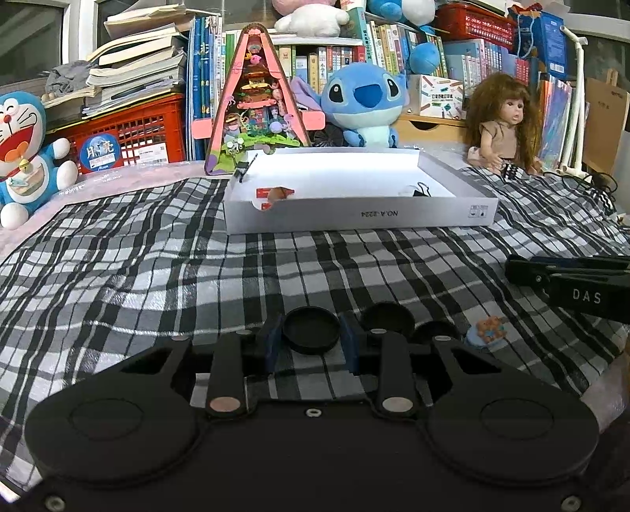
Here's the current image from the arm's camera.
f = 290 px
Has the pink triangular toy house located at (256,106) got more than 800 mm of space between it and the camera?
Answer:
No
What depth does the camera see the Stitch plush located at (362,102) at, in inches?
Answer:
The camera is 17.1 in from the Stitch plush located at (362,102).
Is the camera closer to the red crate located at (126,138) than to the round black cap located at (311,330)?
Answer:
No
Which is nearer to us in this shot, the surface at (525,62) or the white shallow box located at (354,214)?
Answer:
The white shallow box located at (354,214) is the nearer one.
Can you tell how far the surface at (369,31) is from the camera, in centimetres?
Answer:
Estimated at 52.0 cm.
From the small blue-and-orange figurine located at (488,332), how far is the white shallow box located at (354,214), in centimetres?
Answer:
~16.4 cm
